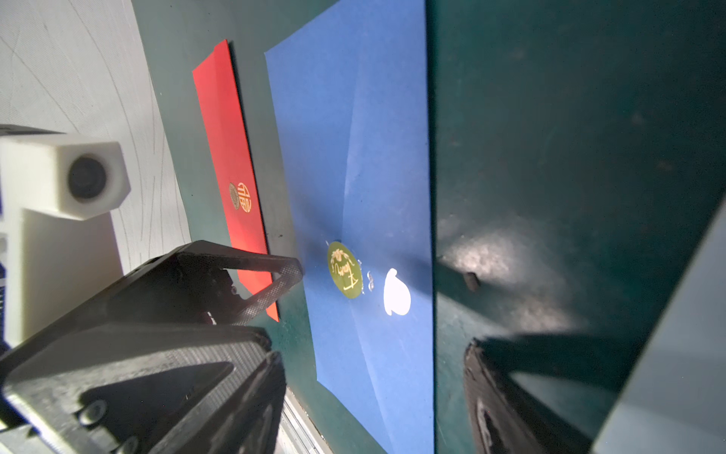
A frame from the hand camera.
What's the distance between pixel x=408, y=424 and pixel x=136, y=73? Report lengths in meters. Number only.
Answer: 0.61
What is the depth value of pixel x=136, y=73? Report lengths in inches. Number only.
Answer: 17
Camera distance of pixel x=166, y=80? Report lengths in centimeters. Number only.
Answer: 36
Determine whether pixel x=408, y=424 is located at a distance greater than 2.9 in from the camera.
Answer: yep
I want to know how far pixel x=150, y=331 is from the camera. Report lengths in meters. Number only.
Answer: 0.10
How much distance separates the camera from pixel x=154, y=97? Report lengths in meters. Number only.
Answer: 0.45
